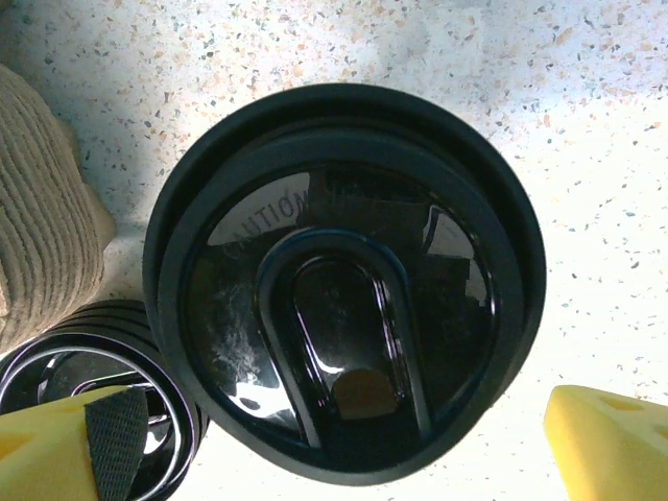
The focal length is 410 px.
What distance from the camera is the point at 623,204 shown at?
187 millimetres

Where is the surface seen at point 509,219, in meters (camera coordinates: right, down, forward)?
(0.036, -0.007, 0.084)

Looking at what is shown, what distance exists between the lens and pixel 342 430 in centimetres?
9.2

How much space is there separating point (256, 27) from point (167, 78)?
4.6 centimetres

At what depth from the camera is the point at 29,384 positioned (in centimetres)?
17.8

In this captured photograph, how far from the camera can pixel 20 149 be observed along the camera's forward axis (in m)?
0.127

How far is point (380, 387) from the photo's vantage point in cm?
8.7

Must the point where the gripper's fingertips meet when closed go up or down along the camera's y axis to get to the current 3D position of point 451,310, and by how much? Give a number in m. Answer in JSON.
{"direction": "up", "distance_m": 0.024}

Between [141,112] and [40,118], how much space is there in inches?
2.05

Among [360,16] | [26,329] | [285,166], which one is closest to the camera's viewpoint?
[285,166]

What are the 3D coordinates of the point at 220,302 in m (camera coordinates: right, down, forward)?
(-0.023, 0.010, 0.083)

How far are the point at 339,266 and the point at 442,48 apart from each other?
0.138 m

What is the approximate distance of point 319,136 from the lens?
0.071 meters

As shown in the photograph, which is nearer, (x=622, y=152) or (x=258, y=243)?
(x=258, y=243)

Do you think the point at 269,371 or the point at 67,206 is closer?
the point at 269,371

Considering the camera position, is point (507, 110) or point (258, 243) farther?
point (507, 110)

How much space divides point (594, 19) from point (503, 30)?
37 millimetres

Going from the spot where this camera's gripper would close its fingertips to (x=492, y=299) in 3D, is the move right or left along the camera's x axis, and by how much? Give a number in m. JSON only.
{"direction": "right", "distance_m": 0.028}

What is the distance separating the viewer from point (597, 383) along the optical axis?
21.4cm

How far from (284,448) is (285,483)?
180 mm

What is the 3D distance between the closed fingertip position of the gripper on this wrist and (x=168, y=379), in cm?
10.2

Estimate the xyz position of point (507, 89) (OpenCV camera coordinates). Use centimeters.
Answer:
(7.5, -7.2, 17.6)

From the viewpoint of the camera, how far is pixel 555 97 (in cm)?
17.6

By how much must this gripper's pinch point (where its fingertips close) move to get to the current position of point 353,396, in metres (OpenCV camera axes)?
(0.002, -0.004, -0.005)

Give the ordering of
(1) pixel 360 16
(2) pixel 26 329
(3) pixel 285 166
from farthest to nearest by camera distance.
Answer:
(1) pixel 360 16 → (2) pixel 26 329 → (3) pixel 285 166

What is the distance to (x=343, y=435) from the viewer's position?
92 mm

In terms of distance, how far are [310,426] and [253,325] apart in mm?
25
